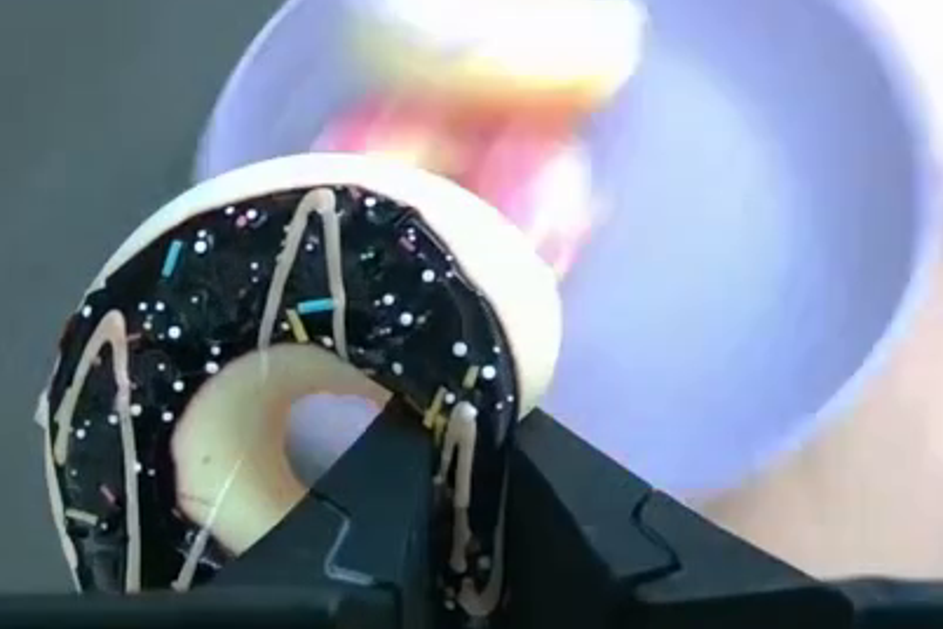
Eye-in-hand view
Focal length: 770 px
### In the end effector's frame, what displacement reaches the chocolate-iced donut?
Approximately 0.020 m to the left, 0.027 m up and 0.006 m back.

